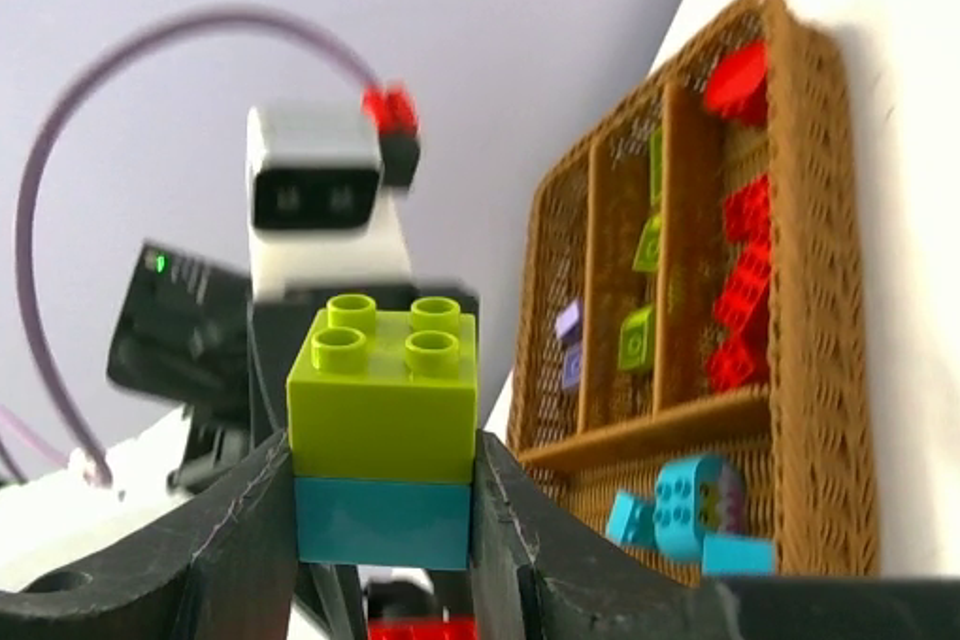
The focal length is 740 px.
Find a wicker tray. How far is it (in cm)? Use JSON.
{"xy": [794, 433], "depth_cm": 34.7}
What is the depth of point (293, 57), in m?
0.679
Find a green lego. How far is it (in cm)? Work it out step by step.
Pixel: (383, 384)
Opposite edges: (287, 386), (476, 391)
Size in the image = sqrt((476 - 287)^2 + (391 - 386)^2) = 189 px
Physical size ≈ 3.1 cm
Distance from the camera = focal length * physical size / size in the image = 740 * 3.1 / 189 = 12.1 cm
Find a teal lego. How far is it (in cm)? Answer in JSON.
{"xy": [353, 522], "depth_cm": 12.9}
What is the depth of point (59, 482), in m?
0.448
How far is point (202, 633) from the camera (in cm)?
7.5
